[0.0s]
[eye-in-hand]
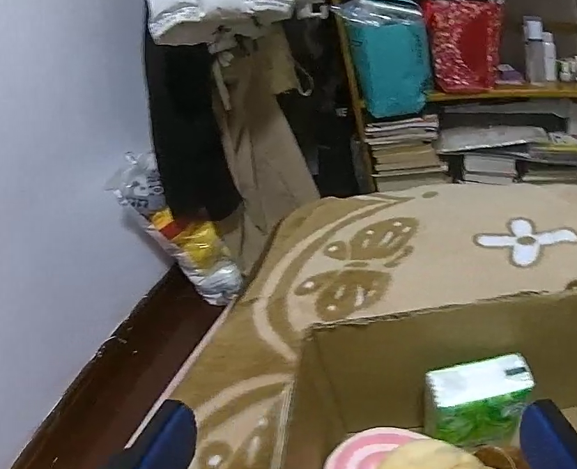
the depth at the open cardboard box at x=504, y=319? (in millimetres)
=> Approx. 194 mm.
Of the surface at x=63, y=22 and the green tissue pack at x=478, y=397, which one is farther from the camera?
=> The surface at x=63, y=22.
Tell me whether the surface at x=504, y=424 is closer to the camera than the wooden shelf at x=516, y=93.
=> Yes.
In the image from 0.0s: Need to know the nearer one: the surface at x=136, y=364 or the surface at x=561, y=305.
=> The surface at x=561, y=305.
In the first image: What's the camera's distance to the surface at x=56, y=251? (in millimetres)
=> Approx. 958 mm.
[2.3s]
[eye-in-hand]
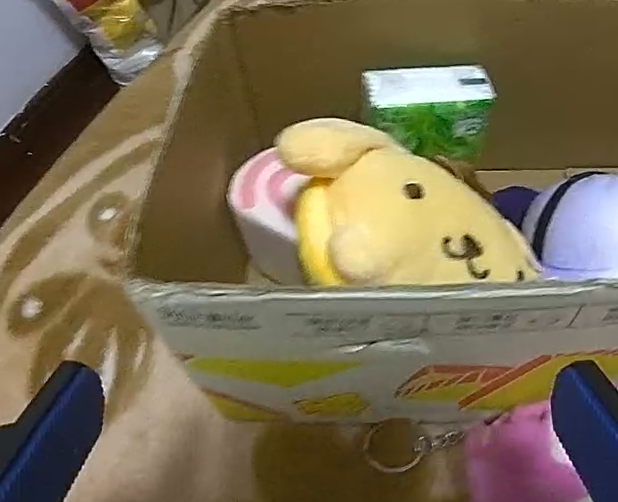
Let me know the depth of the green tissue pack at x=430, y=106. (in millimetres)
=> Approx. 213 mm.
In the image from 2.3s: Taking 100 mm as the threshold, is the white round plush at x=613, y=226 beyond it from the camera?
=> Yes.
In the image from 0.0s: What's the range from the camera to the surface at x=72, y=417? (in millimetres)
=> Approx. 929 mm.
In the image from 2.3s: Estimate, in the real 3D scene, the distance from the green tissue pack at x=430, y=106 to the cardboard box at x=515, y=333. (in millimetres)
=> Approx. 109 mm.
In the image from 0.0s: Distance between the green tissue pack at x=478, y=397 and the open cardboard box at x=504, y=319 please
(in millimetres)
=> Approx. 42 mm.
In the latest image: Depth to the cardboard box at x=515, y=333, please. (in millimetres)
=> Approx. 140 mm.
